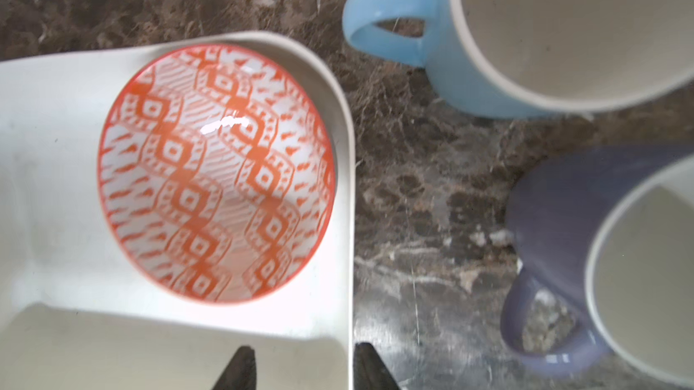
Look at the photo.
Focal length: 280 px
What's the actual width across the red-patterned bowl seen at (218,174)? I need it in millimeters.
Somewhere near 115 mm.

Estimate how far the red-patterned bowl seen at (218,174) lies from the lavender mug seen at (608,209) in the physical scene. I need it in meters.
My estimate is 0.171 m.

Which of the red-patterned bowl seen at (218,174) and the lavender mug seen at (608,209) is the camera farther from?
I think the red-patterned bowl.

